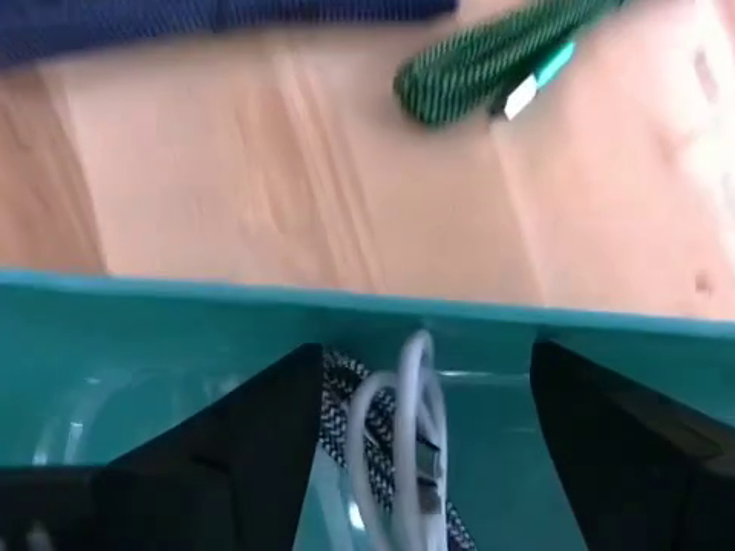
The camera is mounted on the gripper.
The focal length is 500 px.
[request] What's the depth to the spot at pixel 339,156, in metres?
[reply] ~0.156 m
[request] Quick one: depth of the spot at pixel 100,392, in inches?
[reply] ~5.8 in
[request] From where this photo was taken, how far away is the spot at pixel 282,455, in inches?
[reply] ~3.0 in
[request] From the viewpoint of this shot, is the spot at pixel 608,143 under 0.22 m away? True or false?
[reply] true
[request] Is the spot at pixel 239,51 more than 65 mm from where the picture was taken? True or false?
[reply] true
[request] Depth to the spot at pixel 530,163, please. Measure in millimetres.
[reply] ~154 mm
